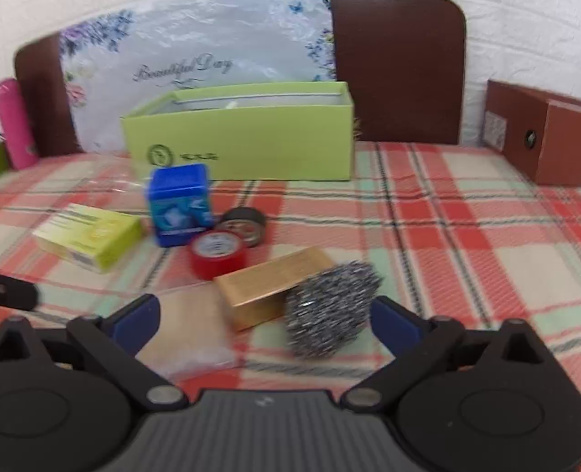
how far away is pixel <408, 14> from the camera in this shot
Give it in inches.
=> 15.6 in
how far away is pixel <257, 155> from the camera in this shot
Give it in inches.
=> 14.7 in
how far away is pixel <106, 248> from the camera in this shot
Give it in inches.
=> 10.2 in
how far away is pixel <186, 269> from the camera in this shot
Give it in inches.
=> 10.4 in
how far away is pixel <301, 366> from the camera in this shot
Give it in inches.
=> 7.4 in
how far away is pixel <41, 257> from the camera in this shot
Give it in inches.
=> 10.9 in
